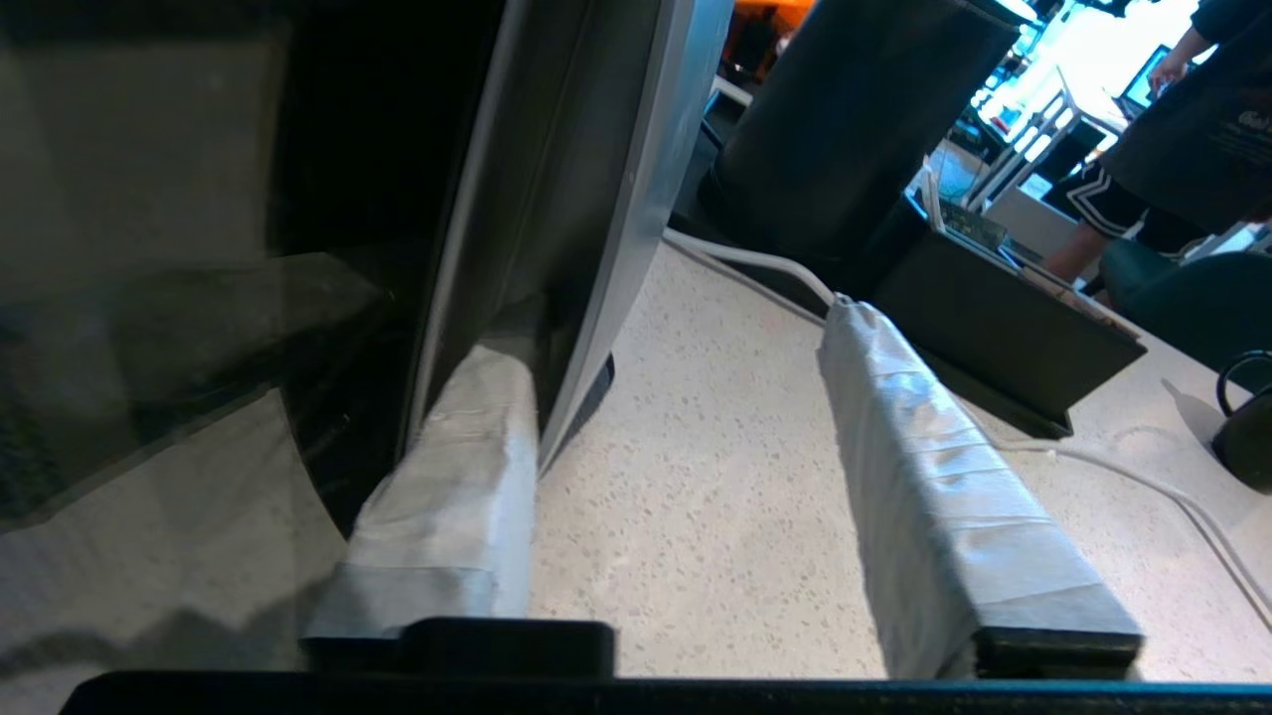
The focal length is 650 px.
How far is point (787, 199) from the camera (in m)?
0.451
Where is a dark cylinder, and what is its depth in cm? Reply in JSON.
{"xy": [885, 66], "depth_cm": 38.1}
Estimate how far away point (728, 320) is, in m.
0.430
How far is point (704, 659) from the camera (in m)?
0.265
